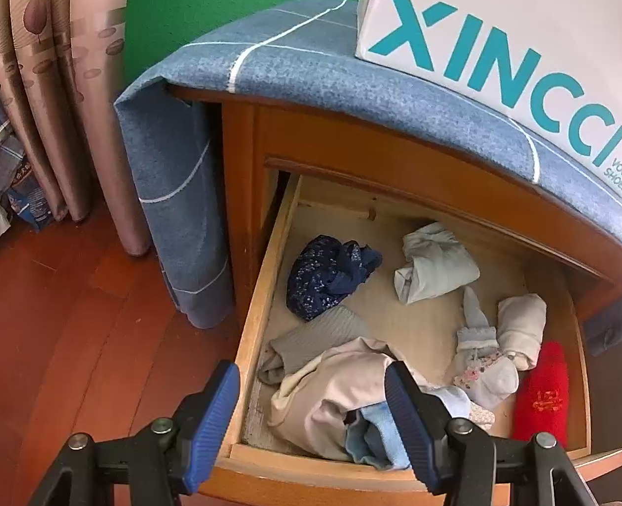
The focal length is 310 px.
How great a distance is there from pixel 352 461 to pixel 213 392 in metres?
0.17

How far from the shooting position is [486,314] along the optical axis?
0.34 metres

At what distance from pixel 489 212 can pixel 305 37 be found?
0.18m

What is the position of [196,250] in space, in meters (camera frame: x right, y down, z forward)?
(-0.095, -0.003, 0.241)

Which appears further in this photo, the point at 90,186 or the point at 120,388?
the point at 90,186

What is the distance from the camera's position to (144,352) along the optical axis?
1.644 feet

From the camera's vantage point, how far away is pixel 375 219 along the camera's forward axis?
15.29 inches

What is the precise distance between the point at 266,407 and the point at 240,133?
0.22 meters

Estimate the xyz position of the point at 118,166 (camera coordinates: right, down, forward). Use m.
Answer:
(-0.322, -0.152, 0.426)

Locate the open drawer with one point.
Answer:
(261, 297)

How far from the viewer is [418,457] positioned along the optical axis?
0.07 m

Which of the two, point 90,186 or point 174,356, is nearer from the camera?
point 174,356

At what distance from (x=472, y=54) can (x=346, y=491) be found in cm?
22.3

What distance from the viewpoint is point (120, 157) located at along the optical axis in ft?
1.38

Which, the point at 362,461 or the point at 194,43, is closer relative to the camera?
the point at 194,43

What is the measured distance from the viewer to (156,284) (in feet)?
1.93

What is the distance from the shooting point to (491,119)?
0.11 meters

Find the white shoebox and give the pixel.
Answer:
(515, 41)

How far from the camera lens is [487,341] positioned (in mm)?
282
